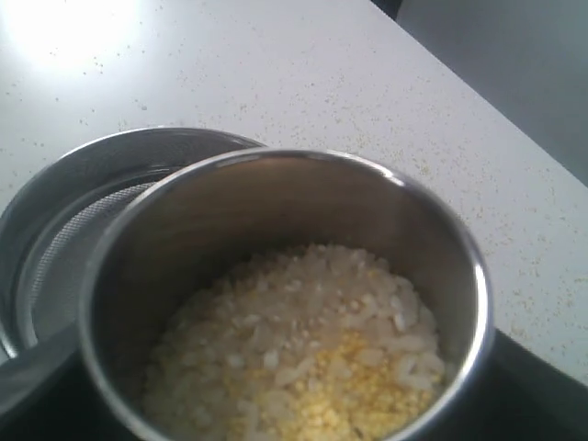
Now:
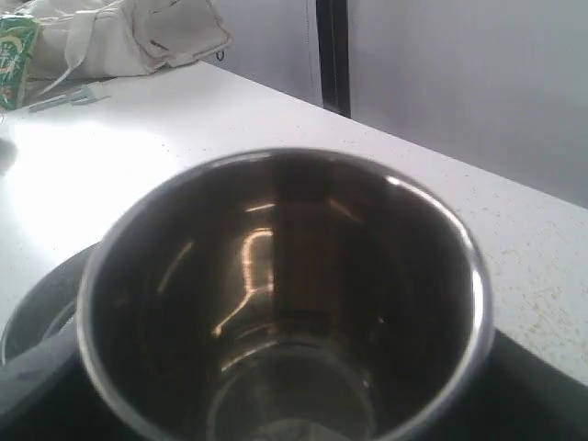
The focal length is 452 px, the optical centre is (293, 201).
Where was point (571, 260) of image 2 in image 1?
out of view
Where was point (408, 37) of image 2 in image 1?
out of view
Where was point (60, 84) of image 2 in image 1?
out of view
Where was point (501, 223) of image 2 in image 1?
[575, 234]
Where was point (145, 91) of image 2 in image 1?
out of view
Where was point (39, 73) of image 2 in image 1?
out of view
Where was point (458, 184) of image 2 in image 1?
[535, 170]
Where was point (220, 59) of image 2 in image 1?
out of view
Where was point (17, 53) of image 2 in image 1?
out of view
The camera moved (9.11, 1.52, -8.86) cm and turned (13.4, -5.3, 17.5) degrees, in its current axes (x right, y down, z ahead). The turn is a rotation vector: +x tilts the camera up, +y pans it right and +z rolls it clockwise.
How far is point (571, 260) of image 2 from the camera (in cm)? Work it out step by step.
Match in image 1: out of view, so can't triangulate
Depth by eye ≈ 42.1 cm
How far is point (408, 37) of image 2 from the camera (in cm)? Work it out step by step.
Match in image 1: out of view, so can't triangulate
Depth by eye ≈ 101.1 cm
